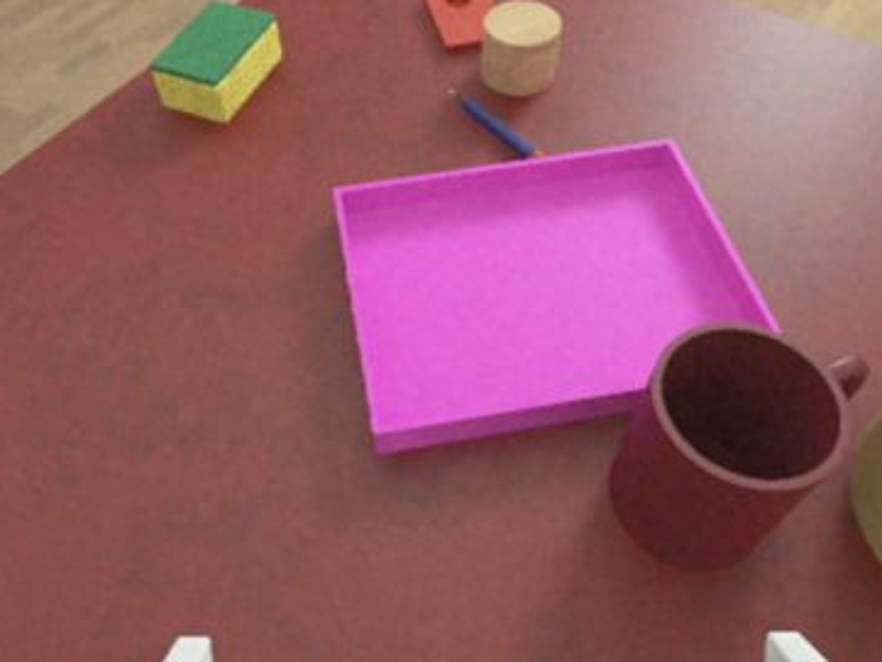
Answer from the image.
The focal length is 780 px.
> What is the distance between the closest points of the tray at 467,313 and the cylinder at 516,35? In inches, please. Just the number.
3.5
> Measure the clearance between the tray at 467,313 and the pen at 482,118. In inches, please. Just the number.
0.4
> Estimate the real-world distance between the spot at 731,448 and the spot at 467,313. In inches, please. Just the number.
6.1
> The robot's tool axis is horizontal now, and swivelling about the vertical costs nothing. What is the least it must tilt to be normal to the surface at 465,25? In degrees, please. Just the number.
90
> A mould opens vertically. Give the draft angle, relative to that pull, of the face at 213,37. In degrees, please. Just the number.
90
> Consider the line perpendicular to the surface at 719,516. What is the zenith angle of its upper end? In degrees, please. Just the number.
90
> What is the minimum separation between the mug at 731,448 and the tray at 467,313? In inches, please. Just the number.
0.5
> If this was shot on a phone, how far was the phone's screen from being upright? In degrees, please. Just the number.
56
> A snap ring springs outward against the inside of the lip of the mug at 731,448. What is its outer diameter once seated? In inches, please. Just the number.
2.7
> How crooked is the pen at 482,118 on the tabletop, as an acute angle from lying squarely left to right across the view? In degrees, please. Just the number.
52
